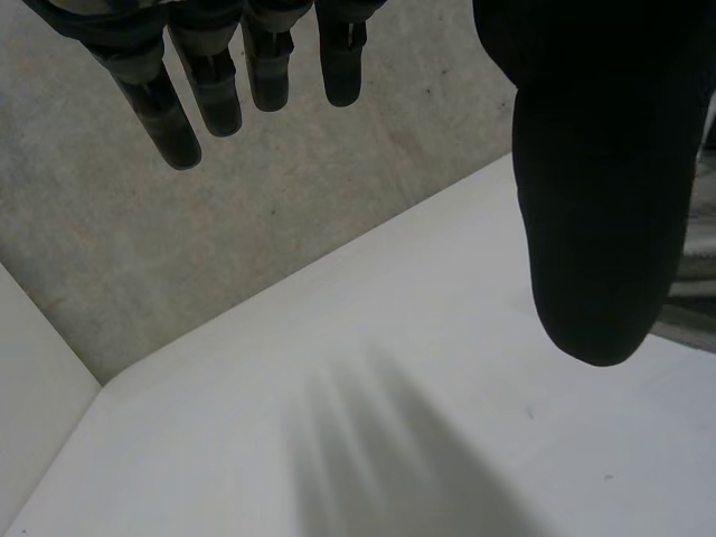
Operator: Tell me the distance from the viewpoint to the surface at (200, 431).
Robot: Roughly 0.372 m.
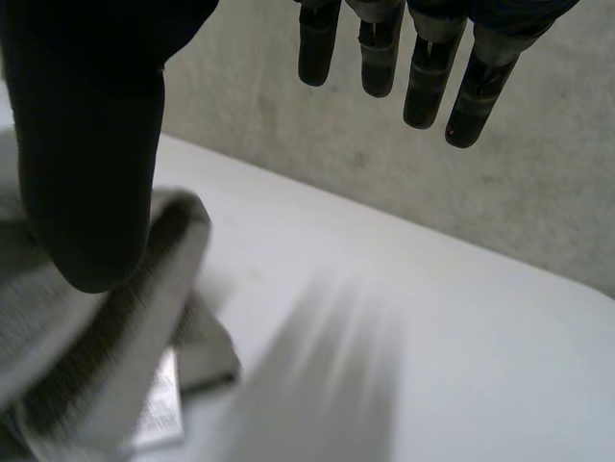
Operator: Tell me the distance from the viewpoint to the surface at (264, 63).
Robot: Roughly 0.638 m.
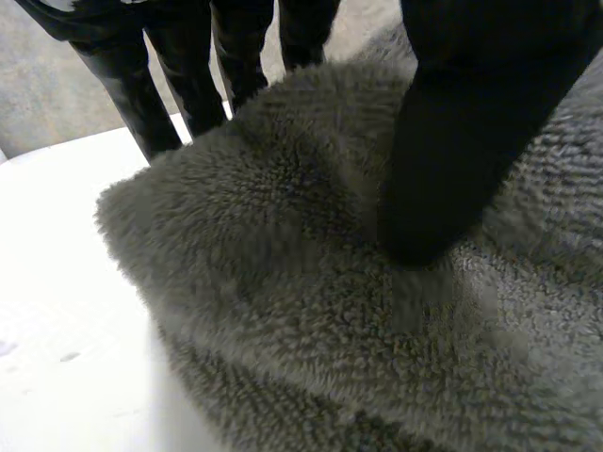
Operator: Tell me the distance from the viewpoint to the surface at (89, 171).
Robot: Roughly 0.437 m.
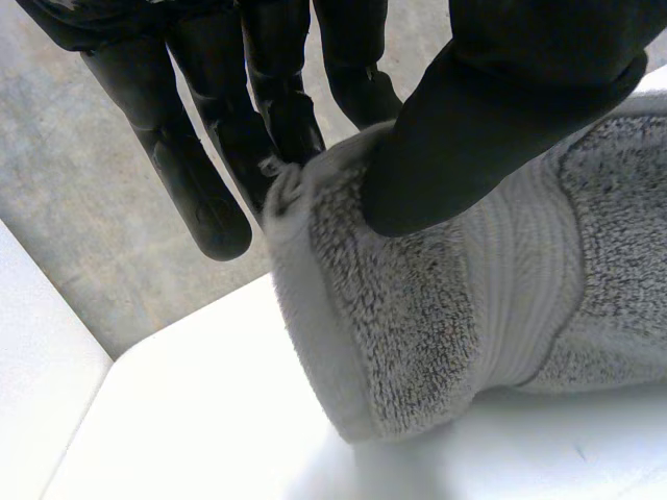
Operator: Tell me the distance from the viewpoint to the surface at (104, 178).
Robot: Roughly 0.591 m.
